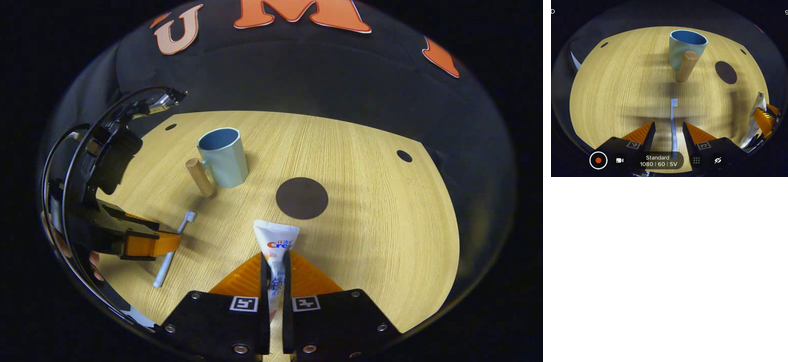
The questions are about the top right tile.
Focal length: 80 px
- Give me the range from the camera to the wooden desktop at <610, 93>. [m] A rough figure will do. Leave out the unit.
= 0.19
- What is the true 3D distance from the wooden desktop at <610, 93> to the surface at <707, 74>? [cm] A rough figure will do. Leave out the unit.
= 30
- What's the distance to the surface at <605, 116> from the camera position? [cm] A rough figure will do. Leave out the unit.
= 16
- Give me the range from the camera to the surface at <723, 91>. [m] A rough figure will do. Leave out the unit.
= 0.20
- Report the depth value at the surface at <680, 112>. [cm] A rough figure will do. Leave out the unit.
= 18
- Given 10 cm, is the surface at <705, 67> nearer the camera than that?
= no
